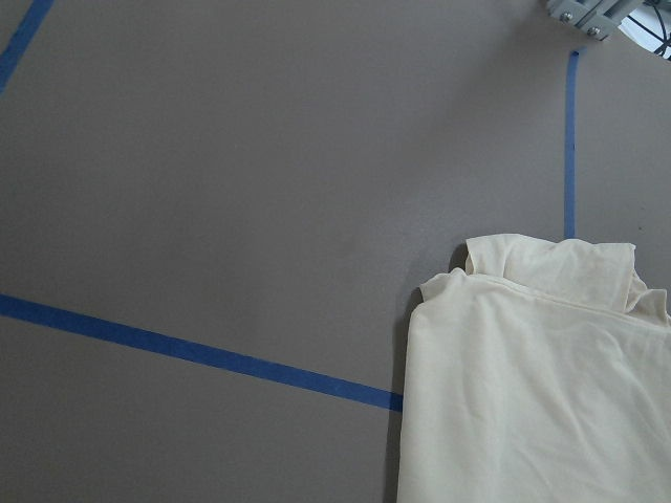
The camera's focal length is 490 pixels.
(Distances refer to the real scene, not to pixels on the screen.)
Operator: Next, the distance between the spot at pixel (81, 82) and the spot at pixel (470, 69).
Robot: The distance separating the spot at pixel (81, 82) and the spot at pixel (470, 69) is roughly 28.8 centimeters.
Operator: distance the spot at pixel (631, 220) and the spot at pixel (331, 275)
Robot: Going straight from the spot at pixel (631, 220) to the spot at pixel (331, 275) covers 27.6 centimeters.
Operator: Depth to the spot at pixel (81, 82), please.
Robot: The camera is separated from the spot at pixel (81, 82) by 29.0 centimeters.
